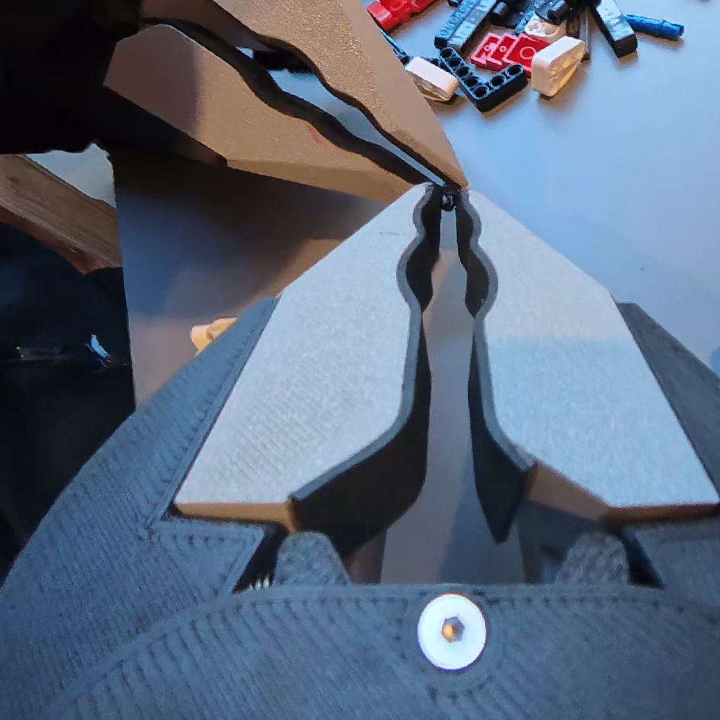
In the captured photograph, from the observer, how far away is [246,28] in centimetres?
14.1

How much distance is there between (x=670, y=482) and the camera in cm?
6.6

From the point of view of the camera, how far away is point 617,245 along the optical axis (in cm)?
16.4

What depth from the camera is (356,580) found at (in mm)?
171

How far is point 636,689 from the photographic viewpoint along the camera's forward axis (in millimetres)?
50

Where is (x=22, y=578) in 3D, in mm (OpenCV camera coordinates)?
(-33, 21, 69)

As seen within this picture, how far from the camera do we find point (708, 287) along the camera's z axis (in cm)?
14.7

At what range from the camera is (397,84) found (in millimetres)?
138

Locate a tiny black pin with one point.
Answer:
(446, 204)

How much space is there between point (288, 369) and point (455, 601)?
41 mm

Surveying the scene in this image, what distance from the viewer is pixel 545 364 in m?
0.08

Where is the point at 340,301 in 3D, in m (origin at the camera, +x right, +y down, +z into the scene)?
(-0.003, -0.011, 0.097)
